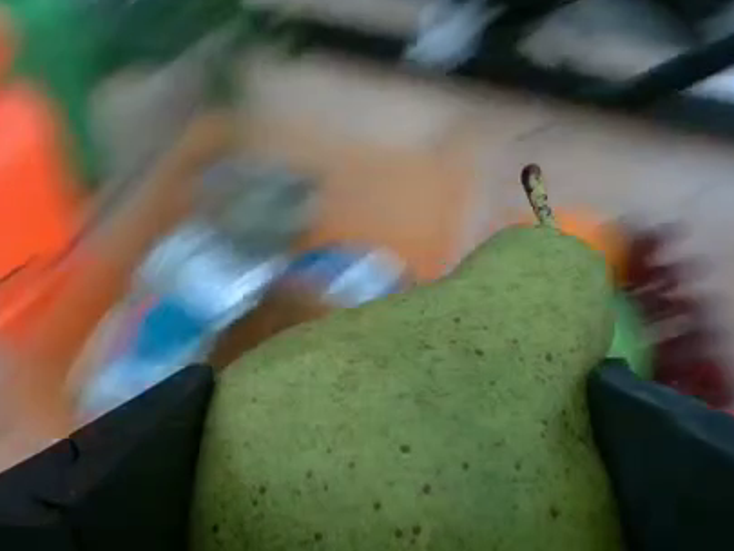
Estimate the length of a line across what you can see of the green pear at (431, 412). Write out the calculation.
Actual size ≈ 5.9 cm
Endpoints: (211, 412), (586, 412)
Size in pixels = 586 − 211 = 375 px
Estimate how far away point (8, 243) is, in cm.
26.7
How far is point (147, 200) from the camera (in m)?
0.34
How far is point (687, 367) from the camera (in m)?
0.36
